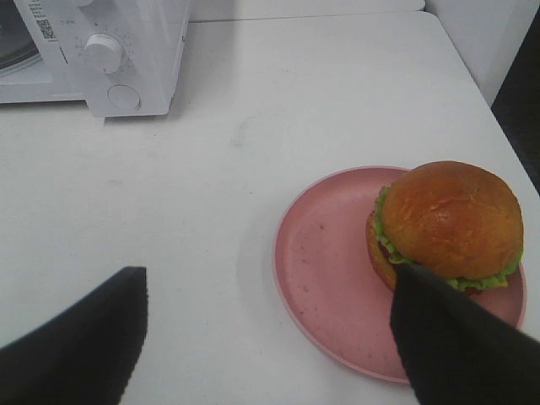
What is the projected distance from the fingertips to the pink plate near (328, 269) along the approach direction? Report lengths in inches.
8.9 in.
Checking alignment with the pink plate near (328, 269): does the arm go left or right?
Right.
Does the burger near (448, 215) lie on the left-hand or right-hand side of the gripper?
Right.
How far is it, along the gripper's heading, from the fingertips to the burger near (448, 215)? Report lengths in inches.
6.4 in.
